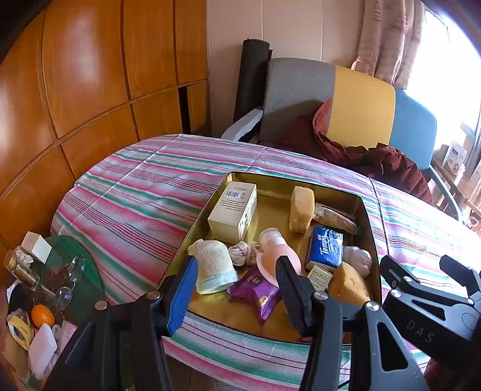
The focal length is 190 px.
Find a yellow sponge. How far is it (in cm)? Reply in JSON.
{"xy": [301, 216], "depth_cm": 26.6}
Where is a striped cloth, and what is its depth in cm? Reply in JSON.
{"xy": [132, 208], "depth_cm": 36.7}
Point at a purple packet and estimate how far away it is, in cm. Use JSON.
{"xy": [252, 287], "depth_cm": 21.0}
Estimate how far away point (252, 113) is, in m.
0.90
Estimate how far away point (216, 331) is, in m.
0.20
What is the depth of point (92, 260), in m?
0.27
